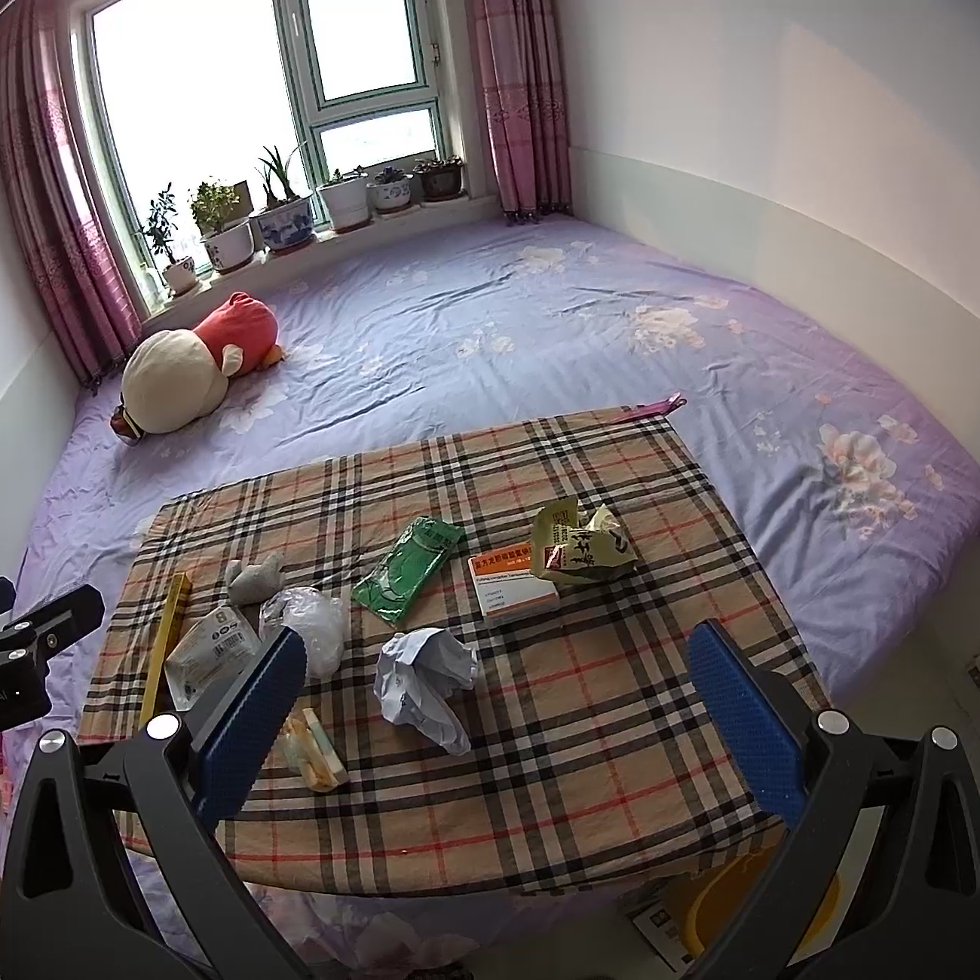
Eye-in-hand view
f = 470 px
Prompt: To drag the green packet at (x=408, y=570) away from the crumpled snack wrapper, should I pull it rightward in the picture?
Response: No

Prompt: If a flashlight at the crumpled snack wrapper were aimed straight at the crumpled paper ball, which way across the photo would its beam point, right or left?
Response: Left

